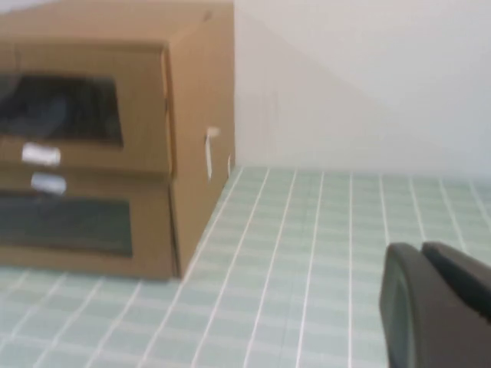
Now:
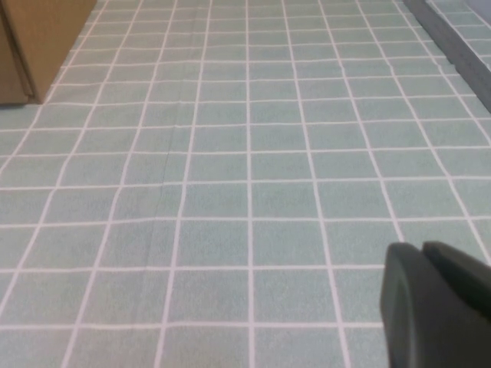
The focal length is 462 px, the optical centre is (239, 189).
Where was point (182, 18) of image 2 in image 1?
[296, 208]
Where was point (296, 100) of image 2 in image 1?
hidden
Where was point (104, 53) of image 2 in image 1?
[231, 237]
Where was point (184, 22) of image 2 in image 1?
[297, 213]
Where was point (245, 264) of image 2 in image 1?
out of view
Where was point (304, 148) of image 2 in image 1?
out of view
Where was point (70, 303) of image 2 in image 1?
out of view
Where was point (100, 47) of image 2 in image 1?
[228, 230]
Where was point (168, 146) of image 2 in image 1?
[279, 344]
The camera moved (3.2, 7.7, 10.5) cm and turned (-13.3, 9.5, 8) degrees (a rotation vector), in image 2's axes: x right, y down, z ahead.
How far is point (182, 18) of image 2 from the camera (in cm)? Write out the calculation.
Same point in image 1: (296, 208)
Lens distortion: small
Corrected for the turn = (296, 208) rotated by (13.3, -9.5, -8) degrees = (214, 97)
Shift in y = 97 - 18 = 79 px
Pixels from centre = 97 - 189 = -92 px
Depth = (focal length × move down - pixels from centre × move ahead) / shift = (462 × 7.7 - (-92) × 10.5) / 79 = (3557.4 - (-966)) / 79 = 4523.4 / 79 = 57.3 cm
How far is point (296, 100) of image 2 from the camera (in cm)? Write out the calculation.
Same point in image 1: hidden, so can't triangulate
Depth ≈ 42.5 cm
